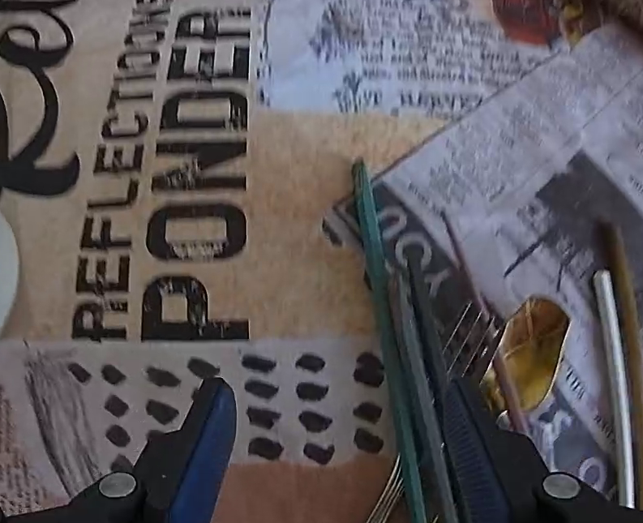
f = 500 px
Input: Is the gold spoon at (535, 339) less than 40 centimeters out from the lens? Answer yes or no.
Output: Yes.
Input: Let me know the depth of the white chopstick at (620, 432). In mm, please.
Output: 178 millimeters.
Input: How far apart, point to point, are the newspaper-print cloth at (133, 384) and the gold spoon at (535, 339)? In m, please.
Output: 0.154 meters.
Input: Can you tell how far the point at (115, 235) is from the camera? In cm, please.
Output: 19.2 centimeters.
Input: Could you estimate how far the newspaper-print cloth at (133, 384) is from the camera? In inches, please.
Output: 6.7 inches.
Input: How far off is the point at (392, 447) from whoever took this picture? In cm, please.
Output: 17.1 centimeters.
